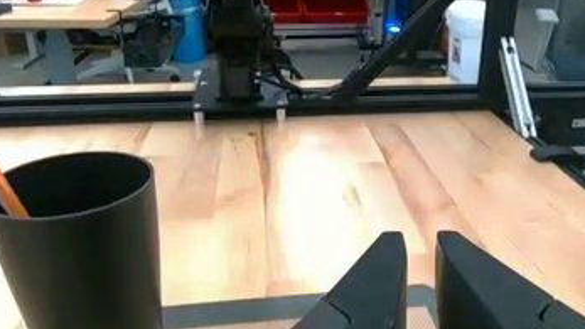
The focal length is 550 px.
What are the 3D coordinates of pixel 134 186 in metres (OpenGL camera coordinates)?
(-0.084, -0.012, -0.310)

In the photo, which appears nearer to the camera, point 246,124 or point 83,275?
point 83,275

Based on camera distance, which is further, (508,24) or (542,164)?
(508,24)

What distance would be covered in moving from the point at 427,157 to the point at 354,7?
158.41 inches

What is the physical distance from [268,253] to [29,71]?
360.2cm

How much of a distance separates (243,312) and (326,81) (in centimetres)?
57.7

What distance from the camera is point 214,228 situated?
491 mm

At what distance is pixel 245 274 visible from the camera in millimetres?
427

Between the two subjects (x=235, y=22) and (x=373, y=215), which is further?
(x=235, y=22)

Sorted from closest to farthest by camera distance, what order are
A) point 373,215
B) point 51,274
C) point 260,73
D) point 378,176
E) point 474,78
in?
point 51,274 → point 373,215 → point 378,176 → point 260,73 → point 474,78

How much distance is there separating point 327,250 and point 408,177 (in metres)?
0.163

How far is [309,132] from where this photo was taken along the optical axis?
0.698m

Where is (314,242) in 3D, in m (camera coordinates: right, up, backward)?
(0.020, -0.065, -0.463)

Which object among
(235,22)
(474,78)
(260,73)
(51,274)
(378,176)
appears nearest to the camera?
(51,274)

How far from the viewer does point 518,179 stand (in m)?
0.559

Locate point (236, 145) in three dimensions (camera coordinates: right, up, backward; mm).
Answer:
(-63, 22, -661)

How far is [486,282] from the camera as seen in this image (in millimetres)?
77

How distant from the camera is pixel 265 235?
478 millimetres

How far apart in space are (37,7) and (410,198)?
183.8cm

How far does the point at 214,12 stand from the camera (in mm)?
686

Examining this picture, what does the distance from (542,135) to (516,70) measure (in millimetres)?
135

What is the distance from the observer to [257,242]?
467 millimetres

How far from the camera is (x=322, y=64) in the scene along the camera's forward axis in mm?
3896
